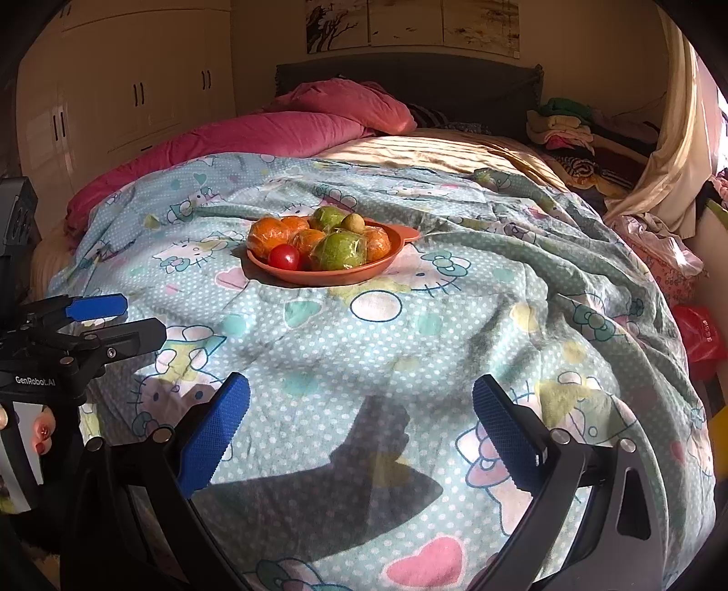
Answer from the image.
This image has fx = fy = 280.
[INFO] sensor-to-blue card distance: Can't see any blue card.
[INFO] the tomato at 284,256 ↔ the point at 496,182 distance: 17.7 inches.
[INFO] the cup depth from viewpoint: Can't see any cup.
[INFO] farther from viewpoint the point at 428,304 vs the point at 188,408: The point at 428,304.
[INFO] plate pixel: 313,276
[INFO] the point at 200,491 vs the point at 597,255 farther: The point at 597,255.
